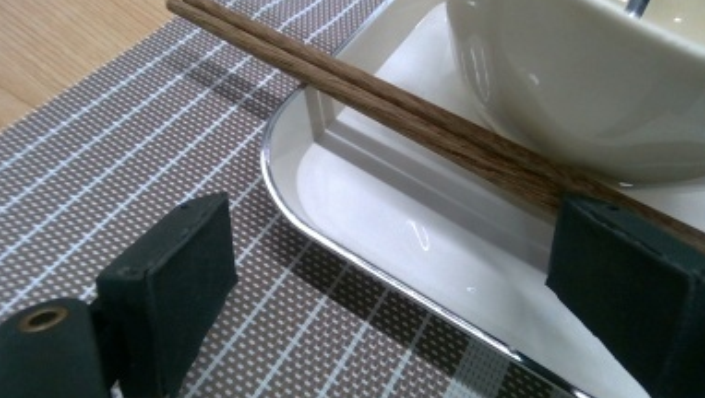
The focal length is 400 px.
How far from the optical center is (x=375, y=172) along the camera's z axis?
0.13m

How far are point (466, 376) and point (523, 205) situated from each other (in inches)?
2.17

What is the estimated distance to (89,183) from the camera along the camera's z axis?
0.12 m

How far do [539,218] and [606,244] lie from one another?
0.164 feet

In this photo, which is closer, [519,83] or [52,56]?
[519,83]

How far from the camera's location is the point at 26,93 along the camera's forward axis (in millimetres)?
135

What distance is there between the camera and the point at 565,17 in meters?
0.07

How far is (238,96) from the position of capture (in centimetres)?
14.1

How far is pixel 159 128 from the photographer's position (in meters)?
0.13

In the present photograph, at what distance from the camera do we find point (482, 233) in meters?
0.12

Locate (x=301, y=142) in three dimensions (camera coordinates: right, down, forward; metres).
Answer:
(-0.016, -0.017, 0.124)

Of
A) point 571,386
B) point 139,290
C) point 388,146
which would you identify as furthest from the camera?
point 388,146

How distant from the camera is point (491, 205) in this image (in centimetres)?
12.4

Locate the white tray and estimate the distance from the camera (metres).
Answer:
[371,207], 0.121 metres

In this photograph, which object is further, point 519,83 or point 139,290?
point 519,83

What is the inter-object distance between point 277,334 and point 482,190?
7.5 cm

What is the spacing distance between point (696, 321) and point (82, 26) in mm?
201

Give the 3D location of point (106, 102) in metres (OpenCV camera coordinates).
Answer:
(-0.083, -0.033, 0.135)
